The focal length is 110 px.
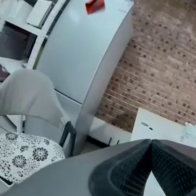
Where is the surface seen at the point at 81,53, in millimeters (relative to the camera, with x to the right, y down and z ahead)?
(-133, -313, 799)

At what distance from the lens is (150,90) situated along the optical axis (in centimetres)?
120.9

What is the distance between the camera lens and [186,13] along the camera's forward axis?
87.9cm

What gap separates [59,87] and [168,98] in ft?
3.77

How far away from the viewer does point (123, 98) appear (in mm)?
1340

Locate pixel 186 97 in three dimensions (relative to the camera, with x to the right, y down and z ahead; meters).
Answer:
(1.058, 0.015, 1.050)

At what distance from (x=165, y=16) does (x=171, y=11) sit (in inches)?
5.41

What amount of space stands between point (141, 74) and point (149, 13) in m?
0.85

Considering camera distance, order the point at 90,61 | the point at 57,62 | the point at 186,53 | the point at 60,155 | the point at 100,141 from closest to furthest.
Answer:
the point at 60,155
the point at 90,61
the point at 57,62
the point at 186,53
the point at 100,141

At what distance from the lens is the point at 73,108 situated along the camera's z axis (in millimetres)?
880

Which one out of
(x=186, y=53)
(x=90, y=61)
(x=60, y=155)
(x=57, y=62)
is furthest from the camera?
(x=186, y=53)

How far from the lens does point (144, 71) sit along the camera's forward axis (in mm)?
1204

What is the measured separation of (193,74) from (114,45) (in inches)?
41.37

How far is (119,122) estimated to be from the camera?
4.601 feet

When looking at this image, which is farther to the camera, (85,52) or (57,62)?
(57,62)

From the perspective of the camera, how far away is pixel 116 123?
4.652ft

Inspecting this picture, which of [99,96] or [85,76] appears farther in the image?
[99,96]

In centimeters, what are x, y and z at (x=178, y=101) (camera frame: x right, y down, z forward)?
(95.7, 6.8, 109.7)

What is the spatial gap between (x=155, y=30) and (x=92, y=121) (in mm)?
1413

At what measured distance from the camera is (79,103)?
2.817 ft

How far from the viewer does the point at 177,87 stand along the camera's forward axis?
1.08 metres

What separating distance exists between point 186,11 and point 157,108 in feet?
4.70

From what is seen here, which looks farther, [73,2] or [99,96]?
[99,96]
